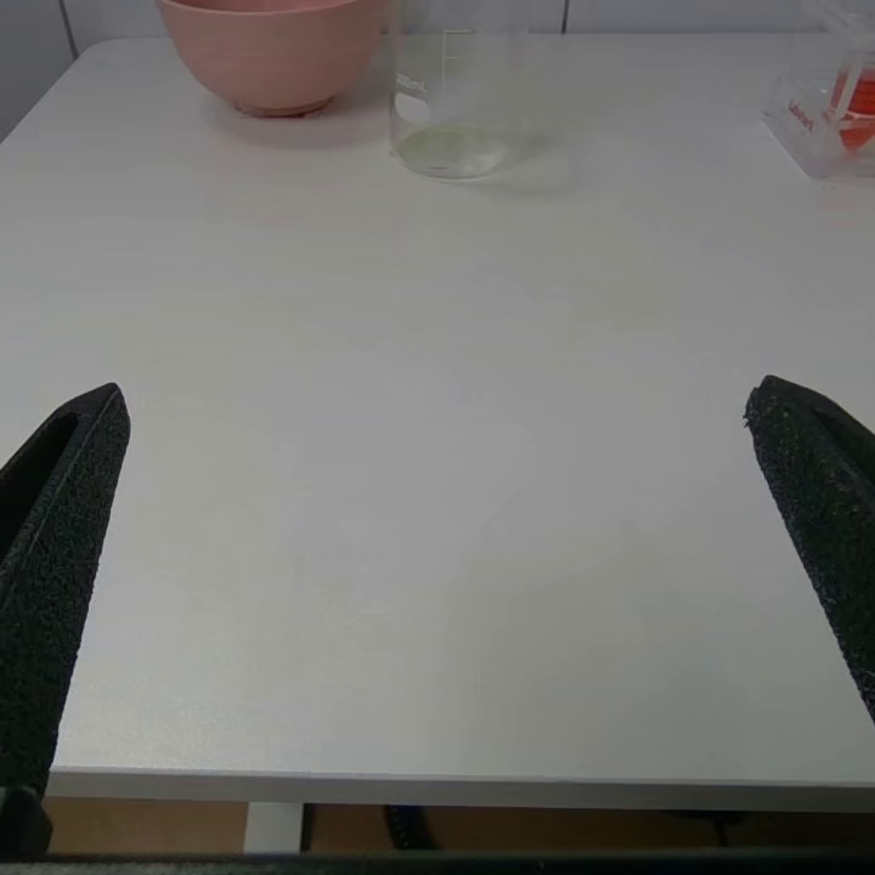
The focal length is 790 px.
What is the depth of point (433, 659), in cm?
23.3
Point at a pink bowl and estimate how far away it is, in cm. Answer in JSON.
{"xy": [277, 52], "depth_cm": 46.1}
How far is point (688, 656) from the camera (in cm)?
23.1
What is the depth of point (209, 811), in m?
0.218
